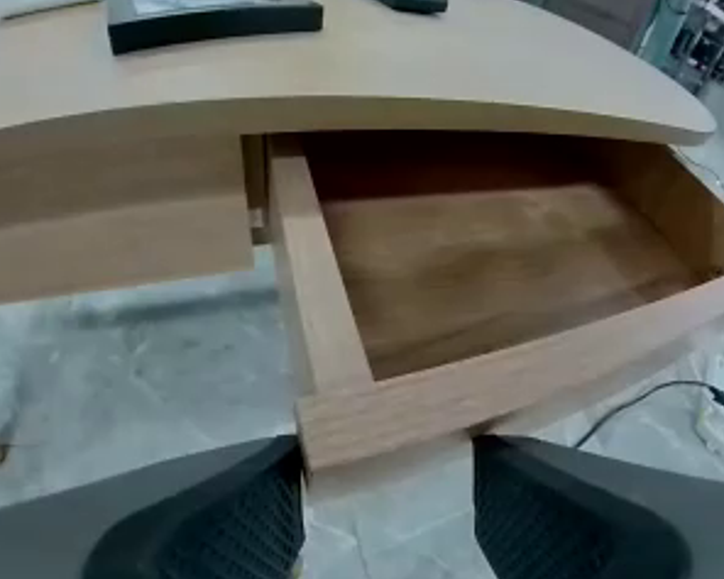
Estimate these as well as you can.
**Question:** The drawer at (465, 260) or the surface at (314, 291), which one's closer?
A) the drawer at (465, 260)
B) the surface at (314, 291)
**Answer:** B

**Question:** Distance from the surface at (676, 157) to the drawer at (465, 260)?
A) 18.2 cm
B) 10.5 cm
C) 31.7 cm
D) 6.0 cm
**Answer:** A

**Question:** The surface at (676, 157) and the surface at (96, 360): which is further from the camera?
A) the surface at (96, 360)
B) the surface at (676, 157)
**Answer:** A

